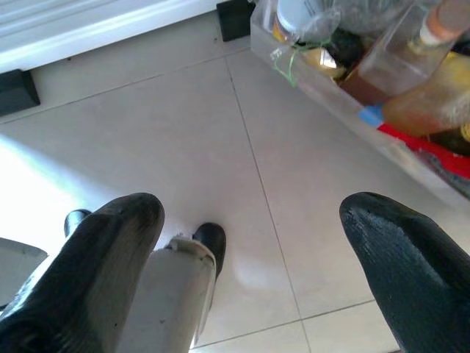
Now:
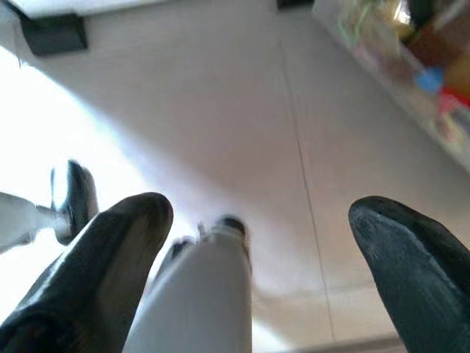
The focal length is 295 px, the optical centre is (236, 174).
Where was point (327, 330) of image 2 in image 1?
out of view
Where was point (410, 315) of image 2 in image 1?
on the gripper
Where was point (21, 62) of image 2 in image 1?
out of view
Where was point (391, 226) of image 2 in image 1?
on the gripper
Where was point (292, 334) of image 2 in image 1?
out of view
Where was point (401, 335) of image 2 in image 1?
on the gripper
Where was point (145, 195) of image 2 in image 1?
on the gripper
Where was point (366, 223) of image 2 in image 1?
on the gripper
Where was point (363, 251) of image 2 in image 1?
on the gripper
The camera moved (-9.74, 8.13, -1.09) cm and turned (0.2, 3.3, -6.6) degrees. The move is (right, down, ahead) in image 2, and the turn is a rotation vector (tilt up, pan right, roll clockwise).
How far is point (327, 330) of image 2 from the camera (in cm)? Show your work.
In image 1: out of view, so can't triangulate
Depth by eye: about 62.5 cm
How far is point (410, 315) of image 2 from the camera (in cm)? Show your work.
In image 1: it moves with the camera, so can't triangulate
Depth by eye: about 7.1 cm
